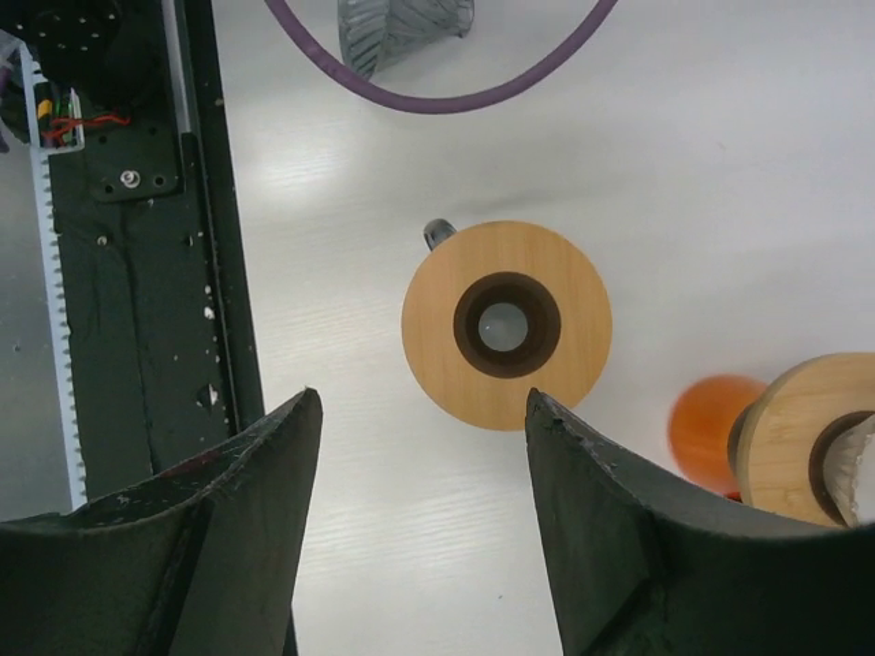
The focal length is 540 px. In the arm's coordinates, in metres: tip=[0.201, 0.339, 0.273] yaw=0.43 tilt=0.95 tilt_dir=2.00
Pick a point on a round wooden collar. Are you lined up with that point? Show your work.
Round wooden collar: pixel (514, 263)
Where the gripper would land if lowered vertically: (426, 388)
Error right in the image ≈ 0.049 m
Error up in the image ≈ 0.072 m
Image right, in the arm's axes = (cos(yaw), sin(yaw)) = (cos(0.43), sin(0.43)) = (0.909, 0.417)
Image up, in the arm's axes = (-sin(yaw), cos(yaw)) = (-0.417, 0.909)
Move = error right × image right + error up × image up = 0.049 × (0.909, 0.417) + 0.072 × (-0.417, 0.909) = (0.015, 0.086) m
New position = tip + move = (0.201, 0.339) + (0.015, 0.086) = (0.216, 0.425) m
Length of the move = √(0.015² + 0.086²) = 0.087 m
Lined up (within 0.02 m)? 0.087 ≥ 0.02, so no
